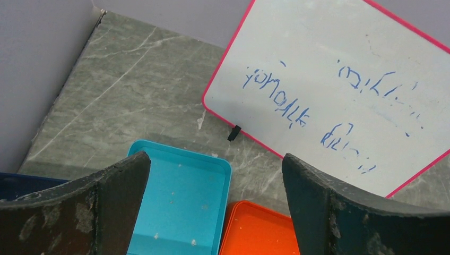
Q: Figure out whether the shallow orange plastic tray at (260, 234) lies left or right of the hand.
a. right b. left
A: a
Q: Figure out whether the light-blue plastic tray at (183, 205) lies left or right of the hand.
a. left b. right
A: a
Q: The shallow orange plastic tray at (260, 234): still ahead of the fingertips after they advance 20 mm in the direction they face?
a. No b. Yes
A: b
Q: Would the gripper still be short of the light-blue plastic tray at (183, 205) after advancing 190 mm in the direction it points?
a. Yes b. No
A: b
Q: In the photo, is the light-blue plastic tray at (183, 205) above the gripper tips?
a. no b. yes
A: a
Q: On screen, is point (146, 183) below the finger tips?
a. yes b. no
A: a
